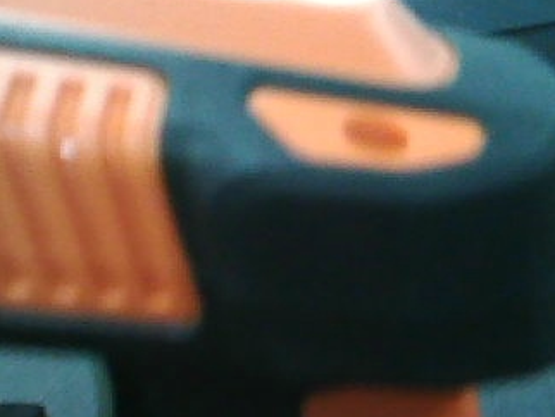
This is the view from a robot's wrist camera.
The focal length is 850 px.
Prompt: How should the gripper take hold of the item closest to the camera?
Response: Gently, around its dark body.

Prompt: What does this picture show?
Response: It is a blurry close-up of a dark teal plastic object with orange panels, one of them ribbed and another with a small oval mark.

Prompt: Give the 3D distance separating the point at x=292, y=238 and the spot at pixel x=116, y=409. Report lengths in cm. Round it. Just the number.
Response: 5

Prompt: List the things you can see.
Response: A dark teal and orange plastic object, with part of a teal item at the lower left.

